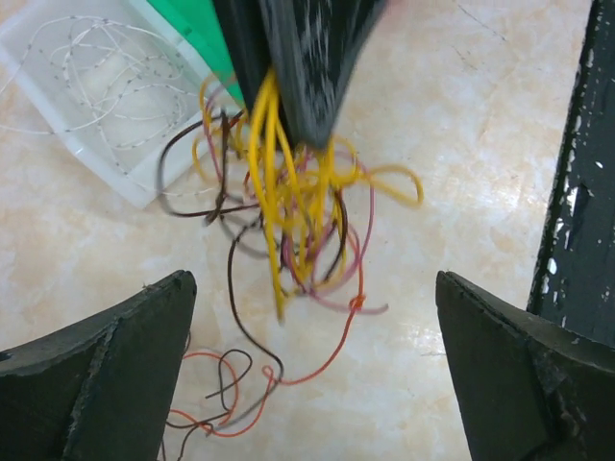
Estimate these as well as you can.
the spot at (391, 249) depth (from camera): 342 mm
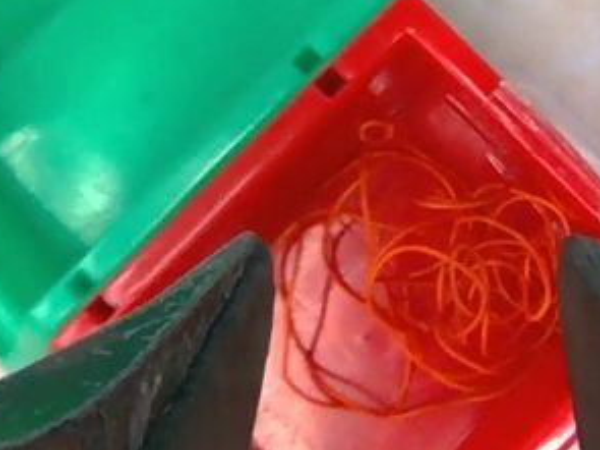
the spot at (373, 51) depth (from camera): 241 mm
